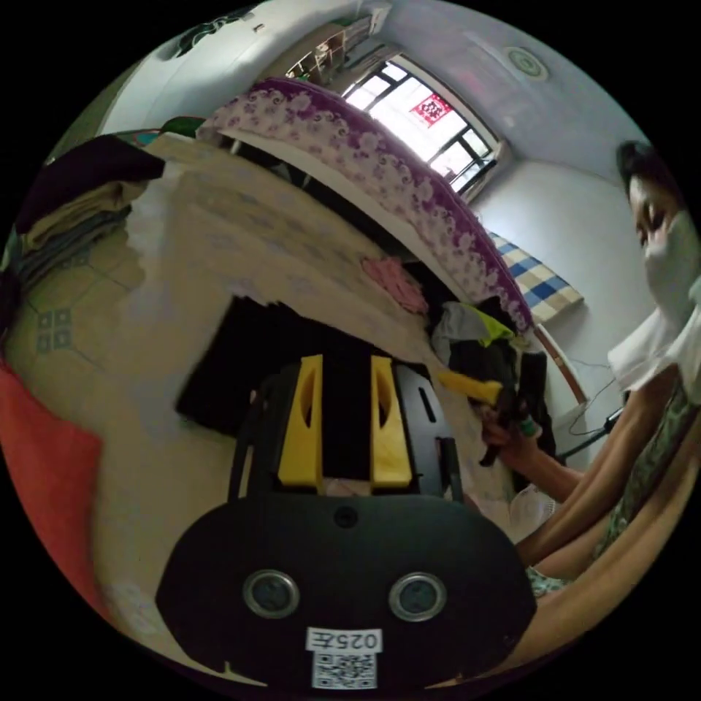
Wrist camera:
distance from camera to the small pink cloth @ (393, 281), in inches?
41.2 in
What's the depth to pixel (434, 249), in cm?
106.0 cm
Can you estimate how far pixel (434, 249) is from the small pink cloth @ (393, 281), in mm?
354 mm
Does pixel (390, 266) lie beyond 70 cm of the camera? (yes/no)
yes
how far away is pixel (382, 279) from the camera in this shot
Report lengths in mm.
1011 mm
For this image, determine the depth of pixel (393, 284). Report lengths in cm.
103.5 cm
